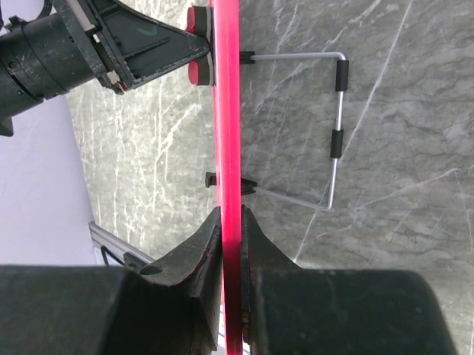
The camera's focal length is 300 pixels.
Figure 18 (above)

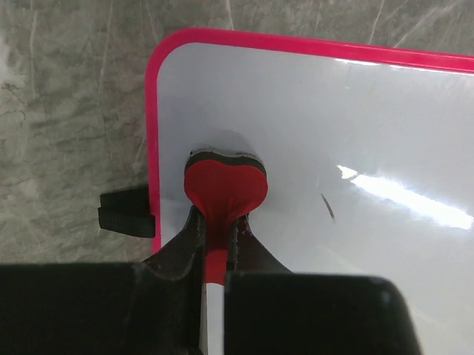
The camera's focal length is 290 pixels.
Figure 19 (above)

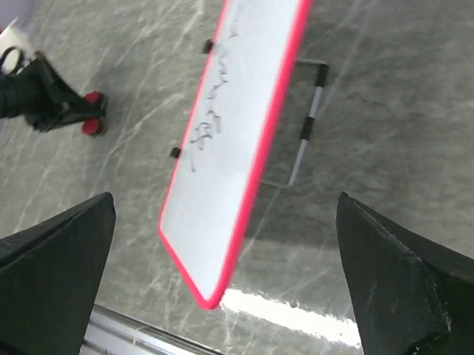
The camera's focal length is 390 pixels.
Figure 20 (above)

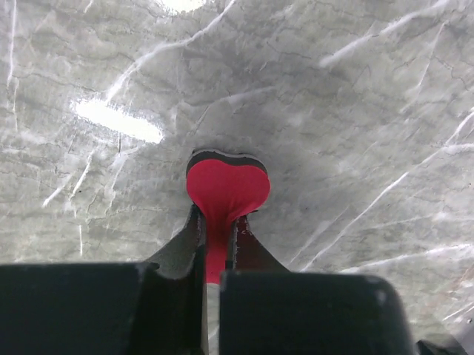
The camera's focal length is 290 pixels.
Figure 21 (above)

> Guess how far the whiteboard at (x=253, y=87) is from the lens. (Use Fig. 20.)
288 mm
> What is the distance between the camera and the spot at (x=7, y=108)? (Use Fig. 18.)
248 mm
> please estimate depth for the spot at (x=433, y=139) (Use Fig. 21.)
149 mm
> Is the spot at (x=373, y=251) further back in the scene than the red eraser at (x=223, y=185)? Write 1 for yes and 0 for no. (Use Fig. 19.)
1
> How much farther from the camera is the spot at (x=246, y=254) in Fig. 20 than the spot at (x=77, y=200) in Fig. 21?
313 mm
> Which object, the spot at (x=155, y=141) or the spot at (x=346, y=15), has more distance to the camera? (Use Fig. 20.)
the spot at (x=155, y=141)
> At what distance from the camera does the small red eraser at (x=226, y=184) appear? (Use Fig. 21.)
123 mm
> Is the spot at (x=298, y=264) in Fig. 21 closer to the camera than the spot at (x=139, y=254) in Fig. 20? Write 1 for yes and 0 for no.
1
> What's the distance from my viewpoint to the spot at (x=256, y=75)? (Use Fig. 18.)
327 mm
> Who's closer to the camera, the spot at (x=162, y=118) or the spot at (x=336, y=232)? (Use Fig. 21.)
the spot at (x=162, y=118)
